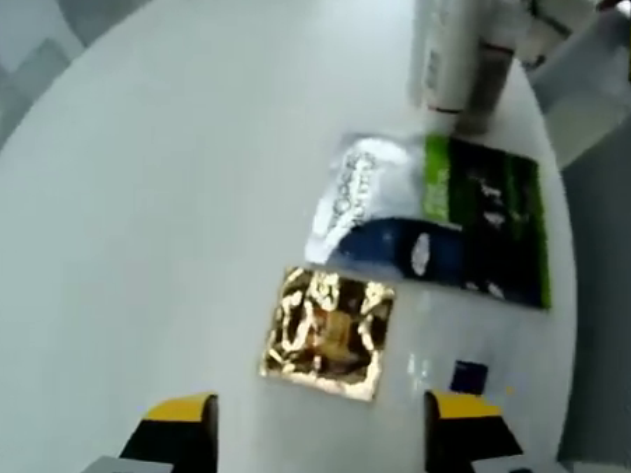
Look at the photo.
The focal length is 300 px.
Prompt: Estimate the crinkled gold foil packet located at column 328, row 333's real width, not how big it looks in the image. Report lengths in inches.
Response: 2.4

Prompt: Give the depth of the crinkled gold foil packet located at column 328, row 333 relative to the camera. Report lengths in inches.
Response: 6.2

